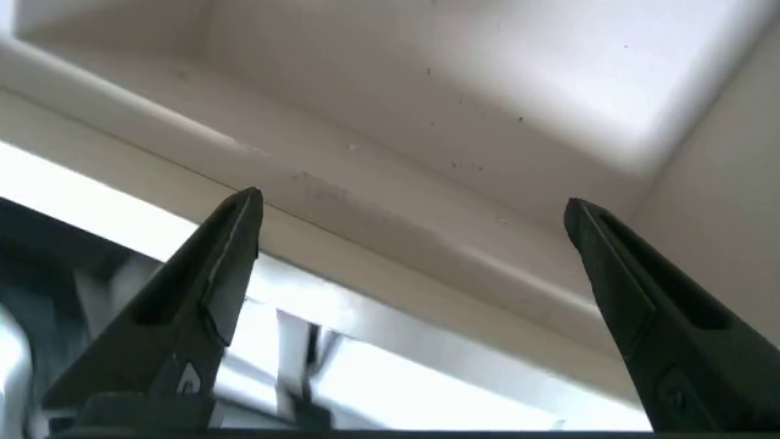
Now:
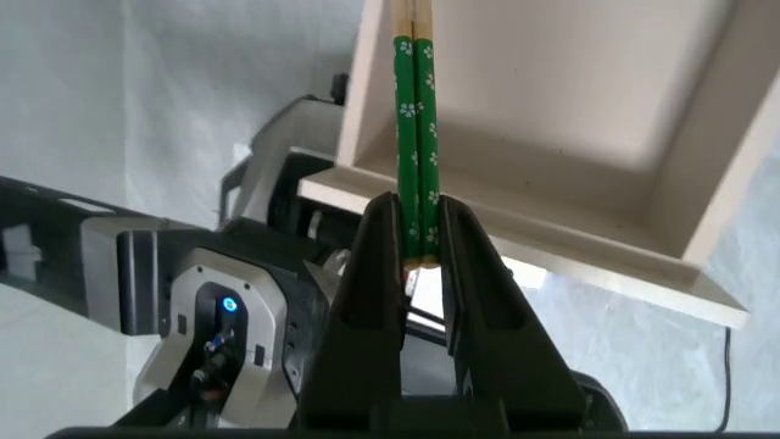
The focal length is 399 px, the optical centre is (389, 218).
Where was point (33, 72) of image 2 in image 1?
out of view
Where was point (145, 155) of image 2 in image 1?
out of view
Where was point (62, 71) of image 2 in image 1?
out of view
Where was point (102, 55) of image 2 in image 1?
out of view
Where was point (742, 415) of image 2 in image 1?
out of view
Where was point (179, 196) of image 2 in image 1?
out of view
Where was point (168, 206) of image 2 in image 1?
out of view
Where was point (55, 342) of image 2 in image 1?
out of view
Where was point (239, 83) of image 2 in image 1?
out of view
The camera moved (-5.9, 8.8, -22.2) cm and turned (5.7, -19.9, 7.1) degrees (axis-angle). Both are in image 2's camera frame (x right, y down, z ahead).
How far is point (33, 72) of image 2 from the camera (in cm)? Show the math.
Same point in image 1: out of view, so can't triangulate
Depth by eye ≈ 89.5 cm
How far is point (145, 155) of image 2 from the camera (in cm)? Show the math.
Same point in image 1: out of view, so can't triangulate
Depth by eye ≈ 117.6 cm
